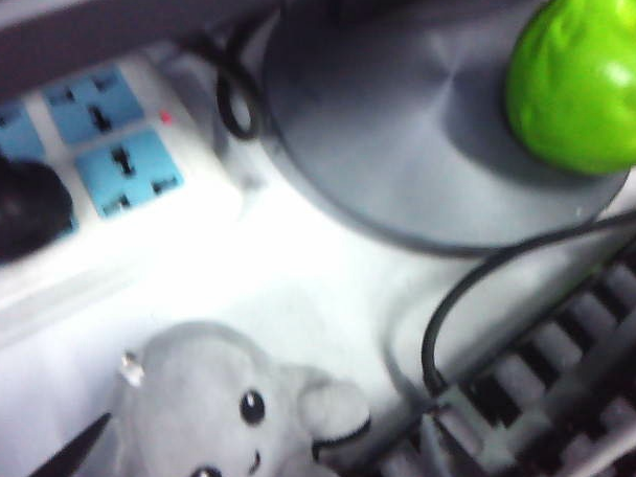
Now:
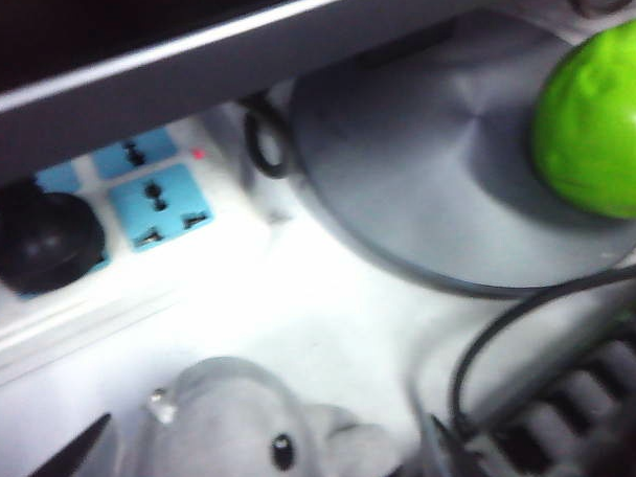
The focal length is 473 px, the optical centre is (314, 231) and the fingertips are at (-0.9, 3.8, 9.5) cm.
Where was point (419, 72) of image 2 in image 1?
[395, 31]
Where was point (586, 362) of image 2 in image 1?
[555, 314]
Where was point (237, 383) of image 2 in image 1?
[205, 343]
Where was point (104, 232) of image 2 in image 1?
[71, 200]
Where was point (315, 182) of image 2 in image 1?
[289, 145]
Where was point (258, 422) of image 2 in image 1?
[227, 380]
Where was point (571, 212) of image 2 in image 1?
[546, 170]
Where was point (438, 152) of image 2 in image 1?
[413, 111]
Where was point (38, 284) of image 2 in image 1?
[4, 253]
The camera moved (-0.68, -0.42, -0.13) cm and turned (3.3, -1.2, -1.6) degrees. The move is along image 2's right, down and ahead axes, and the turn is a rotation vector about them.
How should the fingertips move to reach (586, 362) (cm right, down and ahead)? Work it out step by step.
Same point in image 1: (555, 314)
Lens distortion: small
Corrected for the turn = (555, 314) rotated by (-3.3, 1.2, 1.6) degrees = (568, 351)
Parallax in x = 568 - 586 = -18 px
Pixels from centre = 568 - 314 = 254 px
Depth = (focal length · move right - pixels from centre · move ahead) / parallax = (473 · (-0.68) - 254 · (-0.13)) / (-18) = (-321.64 - (-33.02)) / (-18) = -288.62 / (-18) = 16.0 cm
Right of the camera = (x - centre x) · depth / focal length = (586 - 314) · 16.0 / 473 = 9.2 cm
Down from the camera = (y - centre y) · depth / focal length = (362 - 231) · 16.0 / 473 = 4.4 cm
Offset = (right, down, depth) - fingertips = (9.2, 4.4, 16.0) - (-0.9, 3.8, 9.5) = (10.1, 0.6, 6.5) cm
Is that point where the fingertips would close? no
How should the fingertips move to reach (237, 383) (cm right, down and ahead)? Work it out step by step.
Same point in image 1: (205, 343)
Lens distortion: small
Corrected for the turn = (205, 343) rotated by (-3.3, 1.2, 1.6) degrees = (210, 369)
Parallax in x = 210 - 237 = -27 px
Pixels from centre = 210 - 314 = -104 px
Depth = (focal length · move right - pixels from centre · move ahead) / parallax = (473 · (-0.68) - (-104) · (-0.13)) / (-27) = (-321.64 - 13.52) / (-27) = -335.16 / (-27) = 12.4 cm
Right of the camera = (x - centre x) · depth / focal length = (237 - 314) · 12.4 / 473 = -2.0 cm
Down from the camera = (y - centre y) · depth / focal length = (383 - 231) · 12.4 / 473 = 4.0 cm
Offset = (right, down, depth) - fingertips = (-2.0, 4.0, 12.4) - (-0.9, 3.8, 9.5) = (-1.1, 0.2, 2.9) cm
Is that point where the fingertips would close? no
